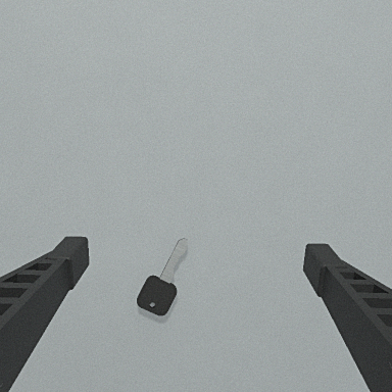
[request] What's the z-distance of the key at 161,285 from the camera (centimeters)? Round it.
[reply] Depth: 25 cm.
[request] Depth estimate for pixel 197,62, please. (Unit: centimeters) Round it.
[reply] The depth is 26 cm.
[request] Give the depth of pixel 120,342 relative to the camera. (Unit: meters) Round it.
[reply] About 0.25 m from the camera.
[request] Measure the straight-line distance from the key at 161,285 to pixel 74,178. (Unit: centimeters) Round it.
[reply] Estimated: 10 cm.
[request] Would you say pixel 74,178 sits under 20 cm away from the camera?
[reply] No.
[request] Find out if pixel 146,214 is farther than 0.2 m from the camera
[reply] Yes.
